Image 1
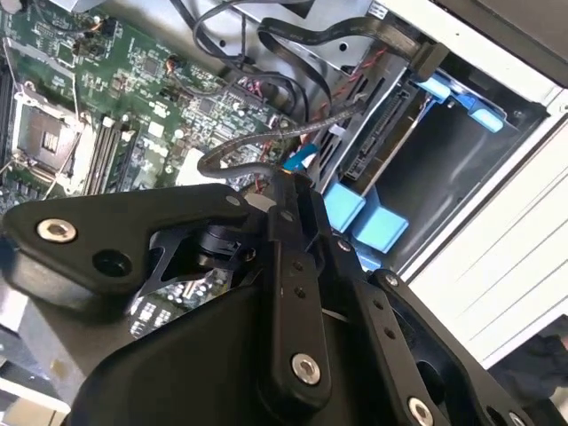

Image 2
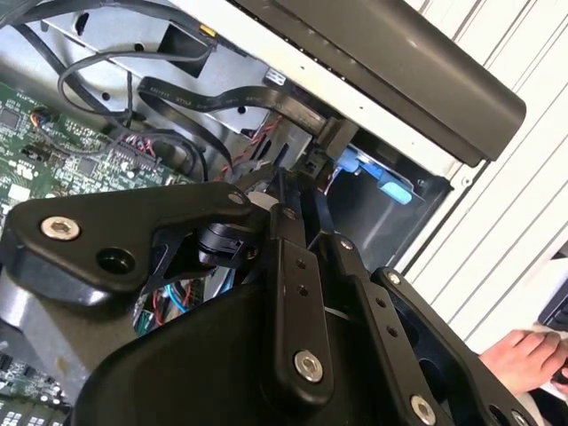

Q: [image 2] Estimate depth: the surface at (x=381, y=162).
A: The surface at (x=381, y=162) sits about 16.4 cm away.
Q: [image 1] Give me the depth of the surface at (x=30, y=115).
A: Looks like 34.7 cm.
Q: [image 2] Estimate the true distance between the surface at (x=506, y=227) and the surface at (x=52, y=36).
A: 44.5 cm or so.
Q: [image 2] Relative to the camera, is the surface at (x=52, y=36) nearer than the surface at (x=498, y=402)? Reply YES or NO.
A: NO
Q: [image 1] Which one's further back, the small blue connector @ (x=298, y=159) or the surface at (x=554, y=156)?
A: The farther one is the surface at (x=554, y=156).
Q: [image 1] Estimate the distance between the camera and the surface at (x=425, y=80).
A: Somewhere near 13.6 cm.
